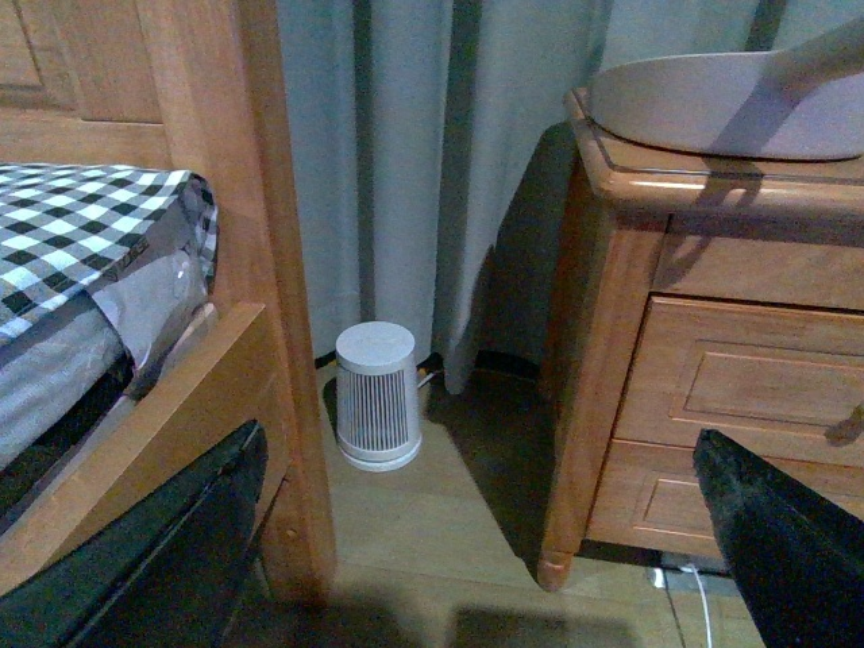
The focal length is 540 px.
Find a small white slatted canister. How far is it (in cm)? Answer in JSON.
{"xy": [375, 411], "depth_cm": 77.5}
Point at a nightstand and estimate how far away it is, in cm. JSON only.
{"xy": [701, 351], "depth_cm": 42.2}
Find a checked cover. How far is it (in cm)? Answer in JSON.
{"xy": [80, 258], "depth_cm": 25.6}
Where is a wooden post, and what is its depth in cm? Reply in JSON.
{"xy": [277, 269], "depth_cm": 39.8}
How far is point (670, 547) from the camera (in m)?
0.560
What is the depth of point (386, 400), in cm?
76.9
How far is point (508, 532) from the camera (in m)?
0.710
